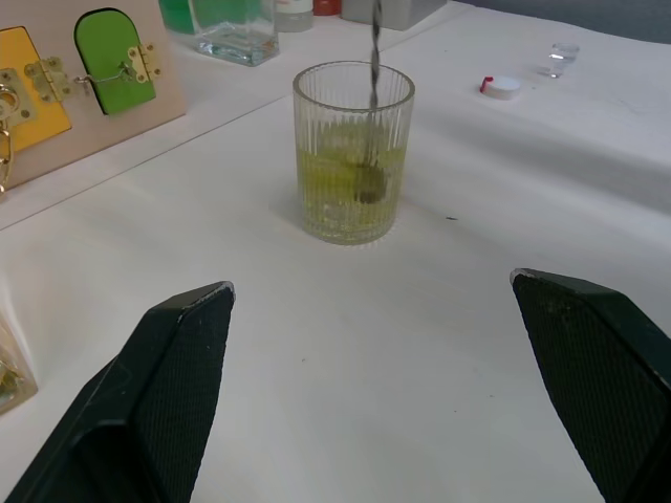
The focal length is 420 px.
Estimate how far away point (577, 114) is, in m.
0.40
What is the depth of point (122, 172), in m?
0.33
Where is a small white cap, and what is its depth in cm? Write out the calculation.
Position in the image: (501, 88)
Endpoints: (482, 85), (519, 90)
Size in the image = √((519 − 482)² + (90 − 85)²) = 37 px
Real size ≈ 3.8 cm
Depth = focal length × real size ÷ size in the image = 420 × 3.8 ÷ 37 = 43.1 cm
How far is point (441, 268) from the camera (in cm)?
25.5
